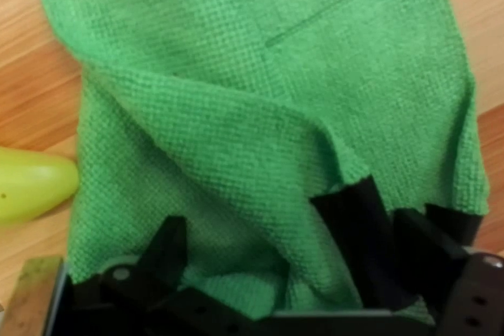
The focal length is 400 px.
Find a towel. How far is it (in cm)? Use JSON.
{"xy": [210, 114], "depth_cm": 12.7}
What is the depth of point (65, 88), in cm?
14.3
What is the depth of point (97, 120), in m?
0.14
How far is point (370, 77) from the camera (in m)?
0.14
